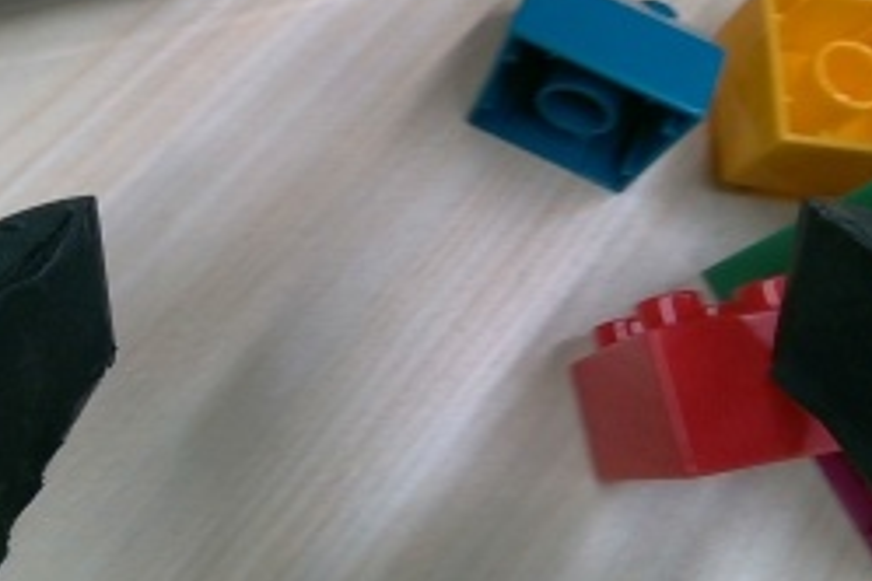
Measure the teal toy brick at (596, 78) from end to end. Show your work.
Real size: about 3.1 cm
Opposite edges: (510, 37), (696, 125)
Size in the image = sqrt((696 - 510)^2 + (125 - 37)^2) = 206 px
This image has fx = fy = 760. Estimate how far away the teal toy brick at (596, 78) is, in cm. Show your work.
Distance from the camera = focal length * real size / size in the image = 760 * 3.1 / 206 = 11.4 cm
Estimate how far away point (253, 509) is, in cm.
11.6
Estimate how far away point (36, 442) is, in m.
0.075
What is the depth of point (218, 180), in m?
0.134
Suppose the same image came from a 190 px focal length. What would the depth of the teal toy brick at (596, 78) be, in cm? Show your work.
Distance from the camera = focal length * real size / size in the image = 190 * 3.1 / 206 = 2.9 cm
